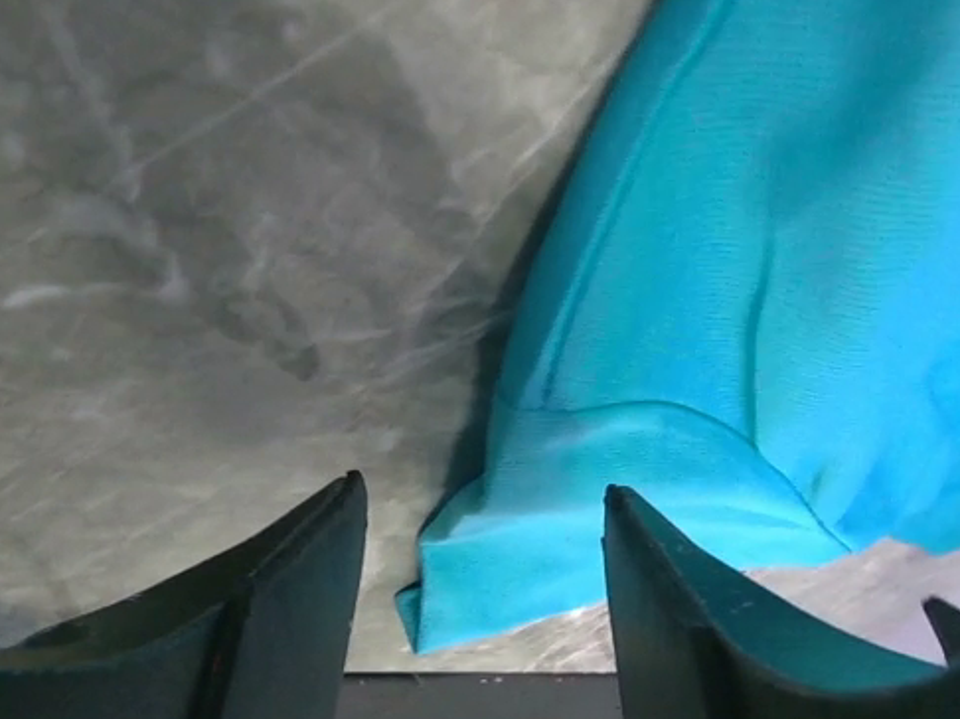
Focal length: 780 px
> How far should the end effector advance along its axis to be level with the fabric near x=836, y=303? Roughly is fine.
3 cm more.
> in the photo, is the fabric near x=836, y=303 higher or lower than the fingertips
The fabric near x=836, y=303 is higher in the photo.
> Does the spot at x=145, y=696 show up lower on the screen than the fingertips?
Yes.
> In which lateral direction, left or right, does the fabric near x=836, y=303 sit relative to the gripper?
Confirmed: right.
